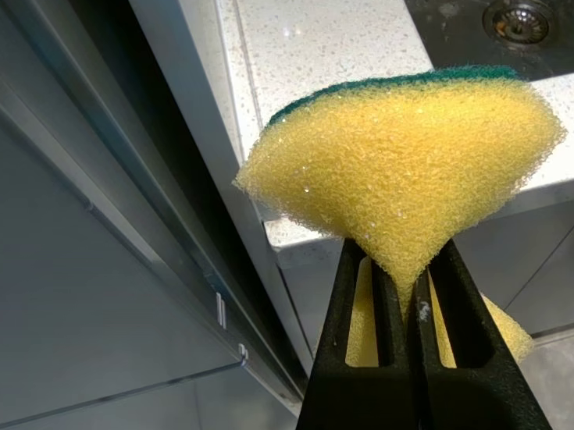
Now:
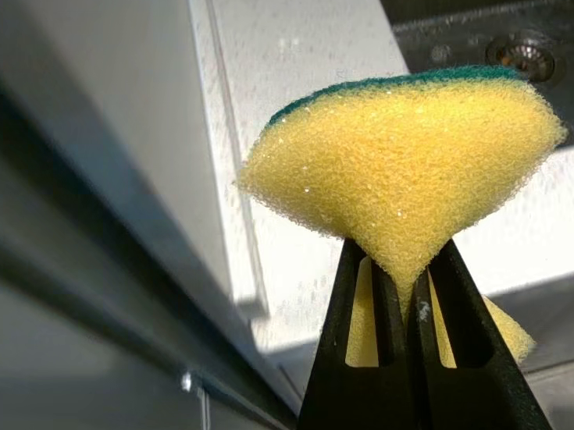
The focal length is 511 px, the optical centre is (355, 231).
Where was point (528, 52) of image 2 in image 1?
[523, 16]
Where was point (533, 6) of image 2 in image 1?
out of view
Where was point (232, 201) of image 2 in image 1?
[248, 111]
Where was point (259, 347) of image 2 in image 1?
[273, 243]
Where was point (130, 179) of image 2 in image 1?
[175, 22]
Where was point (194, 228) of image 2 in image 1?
[221, 103]
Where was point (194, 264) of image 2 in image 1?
[220, 135]
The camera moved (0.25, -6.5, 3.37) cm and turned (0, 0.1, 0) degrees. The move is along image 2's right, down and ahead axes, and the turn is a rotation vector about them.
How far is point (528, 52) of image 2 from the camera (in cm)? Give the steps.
In image 1: (523, 16)
Lens distortion: small
Without the rotation = (523, 16) rotated by (0, -0.1, 0) degrees = (522, 16)
Disparity in y = 16 − 52 = -36 px
Pixels from centre = 16 − 231 = -215 px
Depth = (focal length × move down − pixels from centre × move ahead) / disparity = (511 × (-6.5) − (-215) × 3.37) / (-36) = (-3321.5 − (-724.55)) / (-36) = -2596.95 / (-36) = 72.1 cm
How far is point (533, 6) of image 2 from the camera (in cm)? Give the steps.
In image 1: out of view, so can't triangulate
Depth by eye ≈ 74.8 cm
